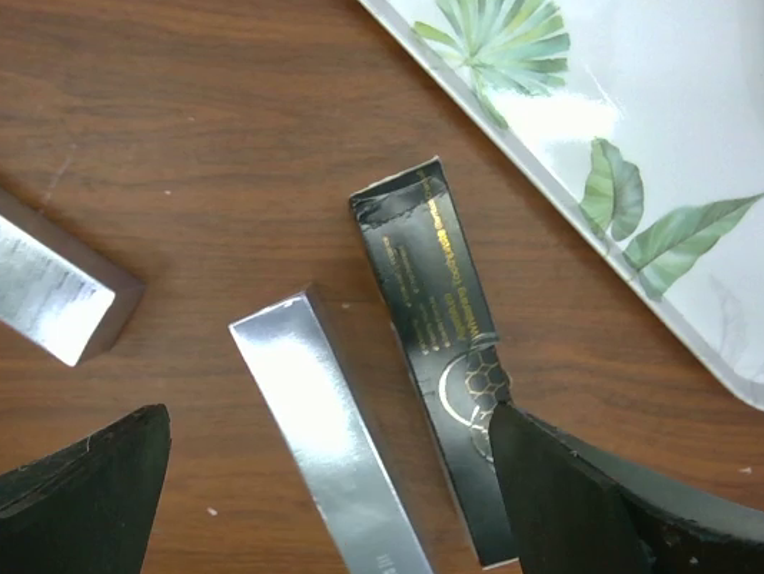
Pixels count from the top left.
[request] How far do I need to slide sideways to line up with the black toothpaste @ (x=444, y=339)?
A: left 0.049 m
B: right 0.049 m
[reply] B
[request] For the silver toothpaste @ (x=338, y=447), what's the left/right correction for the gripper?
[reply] Right 0.004 m
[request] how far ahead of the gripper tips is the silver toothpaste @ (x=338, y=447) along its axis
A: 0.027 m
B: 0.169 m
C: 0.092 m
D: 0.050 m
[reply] D
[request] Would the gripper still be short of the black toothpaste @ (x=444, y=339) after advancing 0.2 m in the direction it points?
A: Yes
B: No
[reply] B
